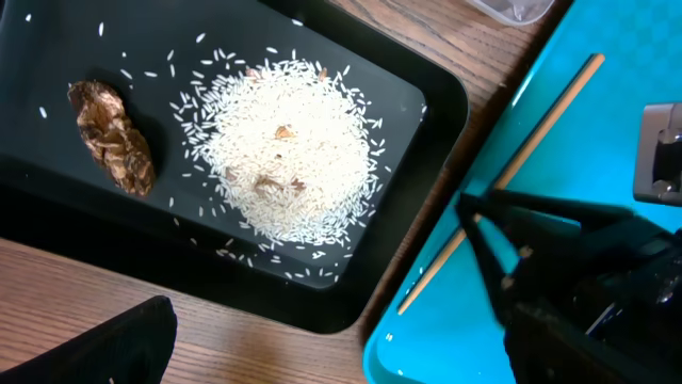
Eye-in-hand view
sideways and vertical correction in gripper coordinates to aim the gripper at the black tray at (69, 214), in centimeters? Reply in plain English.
The sideways and vertical offset from the gripper's axis to the black tray at (69, 214) is 17.3 cm to the left and 3.6 cm down.
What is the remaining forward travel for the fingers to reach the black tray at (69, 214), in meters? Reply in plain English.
Along where the gripper points, the separation between its tips and the black tray at (69, 214) is 0.119 m.
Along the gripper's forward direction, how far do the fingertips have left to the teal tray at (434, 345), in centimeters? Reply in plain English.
Looking down the gripper's axis, the fingertips are behind the teal tray at (434, 345) by 14.1 cm.
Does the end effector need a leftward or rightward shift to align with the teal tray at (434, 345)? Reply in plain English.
Measured against the claw, the teal tray at (434, 345) lies right.
